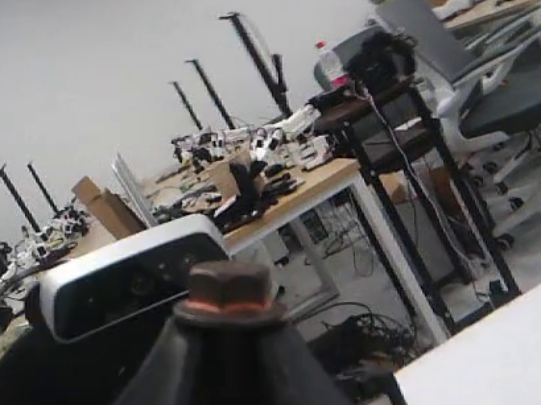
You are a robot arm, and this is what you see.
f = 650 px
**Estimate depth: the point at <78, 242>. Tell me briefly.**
Depth: 3.22 m.

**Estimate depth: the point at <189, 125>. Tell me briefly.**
Depth: 4.50 m.

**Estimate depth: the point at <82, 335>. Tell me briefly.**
Depth: 0.25 m.

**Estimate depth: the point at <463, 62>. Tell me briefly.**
Depth: 2.59 m.

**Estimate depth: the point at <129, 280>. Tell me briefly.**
Depth: 0.25 m.

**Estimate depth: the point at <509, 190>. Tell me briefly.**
Depth: 3.03 m.

